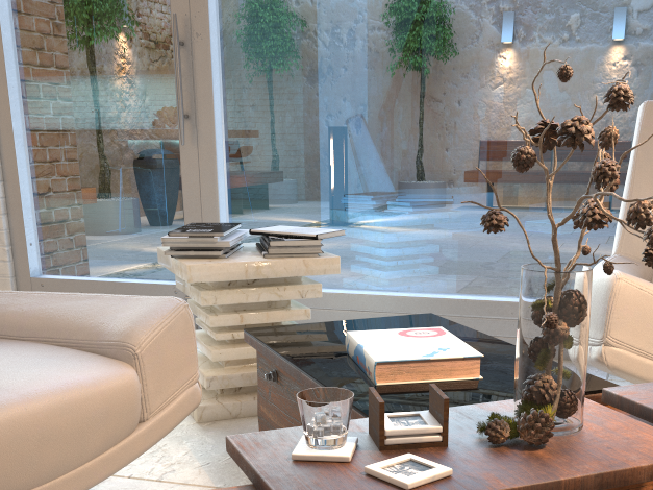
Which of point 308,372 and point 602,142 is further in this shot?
point 308,372

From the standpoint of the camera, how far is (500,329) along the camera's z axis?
3.71 m

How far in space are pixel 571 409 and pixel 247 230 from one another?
1914mm

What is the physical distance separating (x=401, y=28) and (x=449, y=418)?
248 cm

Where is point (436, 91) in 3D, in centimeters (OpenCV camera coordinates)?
(44, -59, 377)

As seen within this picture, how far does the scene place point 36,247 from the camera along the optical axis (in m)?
4.51

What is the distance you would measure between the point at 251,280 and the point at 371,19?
1.37 m

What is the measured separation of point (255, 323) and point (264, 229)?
0.32m

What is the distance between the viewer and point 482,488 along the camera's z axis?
125 centimetres

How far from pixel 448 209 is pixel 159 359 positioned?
6.87ft

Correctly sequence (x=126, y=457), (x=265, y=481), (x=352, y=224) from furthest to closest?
1. (x=352, y=224)
2. (x=126, y=457)
3. (x=265, y=481)

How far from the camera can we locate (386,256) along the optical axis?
154 inches

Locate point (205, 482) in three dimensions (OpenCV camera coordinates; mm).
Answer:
(-321, 617, 2340)

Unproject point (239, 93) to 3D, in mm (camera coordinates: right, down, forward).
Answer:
(-363, -618, 4058)

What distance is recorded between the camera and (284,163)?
158 inches

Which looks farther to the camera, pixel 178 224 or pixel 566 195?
pixel 178 224

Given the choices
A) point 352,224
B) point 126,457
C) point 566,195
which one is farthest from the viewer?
point 352,224

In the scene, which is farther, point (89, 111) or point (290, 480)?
point (89, 111)

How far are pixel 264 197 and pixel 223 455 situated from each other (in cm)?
171

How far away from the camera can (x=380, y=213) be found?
3.90 m

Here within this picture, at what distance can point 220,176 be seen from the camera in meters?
4.09

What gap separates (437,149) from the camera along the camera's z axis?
3.79m

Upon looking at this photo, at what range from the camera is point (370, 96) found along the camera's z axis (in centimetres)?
386
